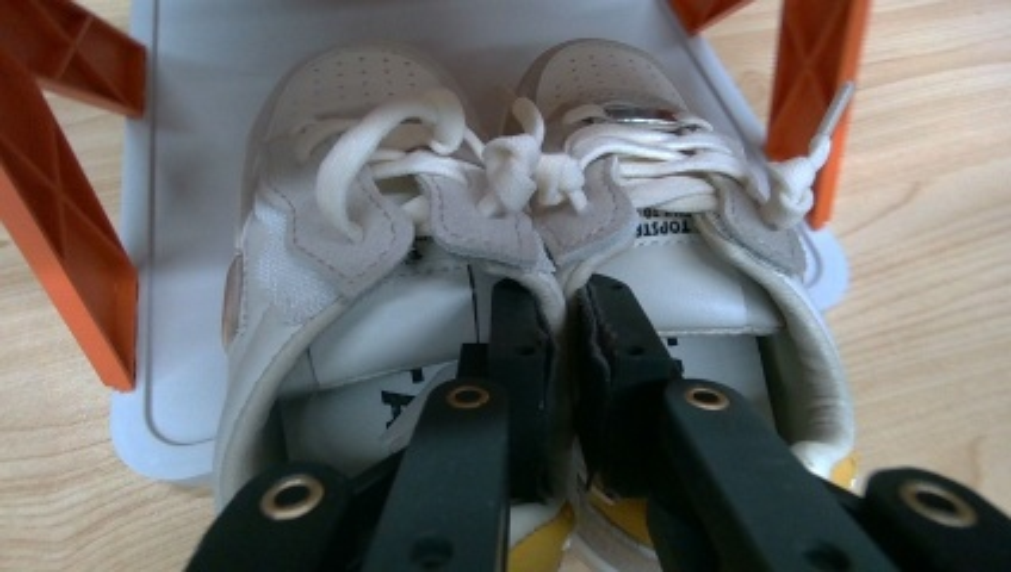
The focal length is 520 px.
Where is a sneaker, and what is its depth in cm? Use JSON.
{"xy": [675, 222], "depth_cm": 10.8}
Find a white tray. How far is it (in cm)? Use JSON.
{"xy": [225, 44], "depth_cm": 21.8}
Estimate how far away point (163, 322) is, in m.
0.162
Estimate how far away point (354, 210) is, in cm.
9.2
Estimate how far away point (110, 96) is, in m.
0.177
